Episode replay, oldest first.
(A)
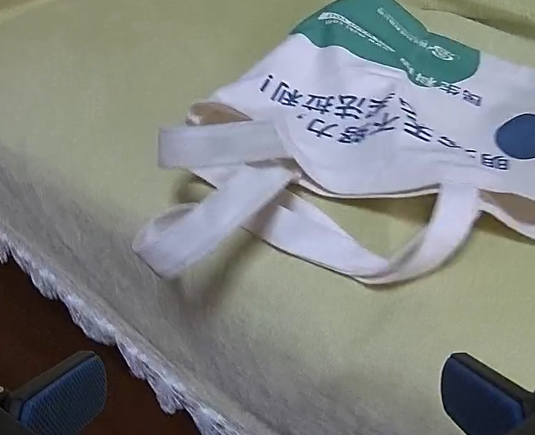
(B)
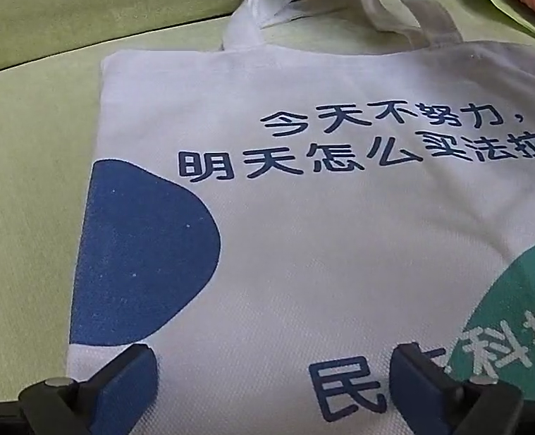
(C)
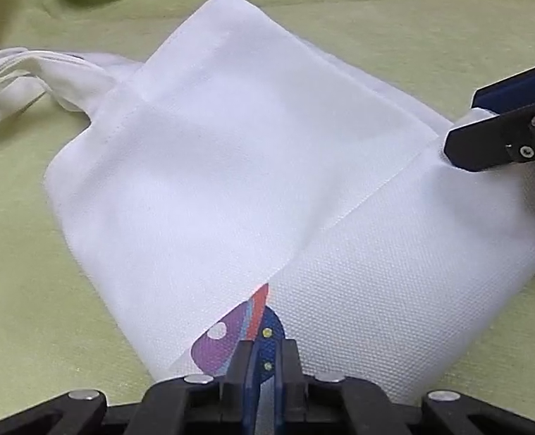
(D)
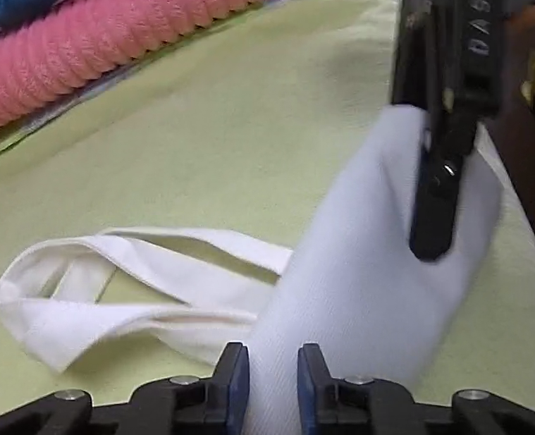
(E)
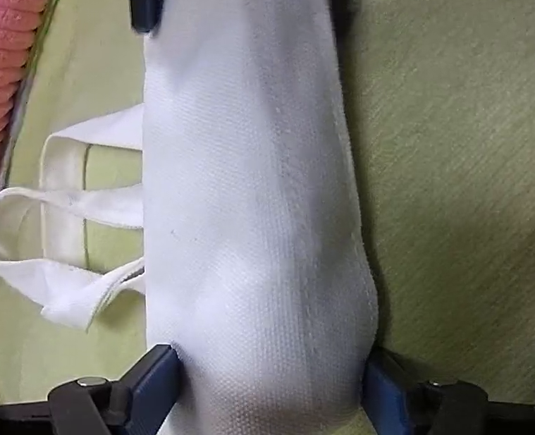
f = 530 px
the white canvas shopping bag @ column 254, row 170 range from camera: 139 mm
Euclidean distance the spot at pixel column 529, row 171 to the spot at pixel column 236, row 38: 88 mm
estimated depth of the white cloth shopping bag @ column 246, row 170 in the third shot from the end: 229 mm
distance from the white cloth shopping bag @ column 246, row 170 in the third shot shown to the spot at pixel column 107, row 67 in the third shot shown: 108 mm
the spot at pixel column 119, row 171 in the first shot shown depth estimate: 453 mm
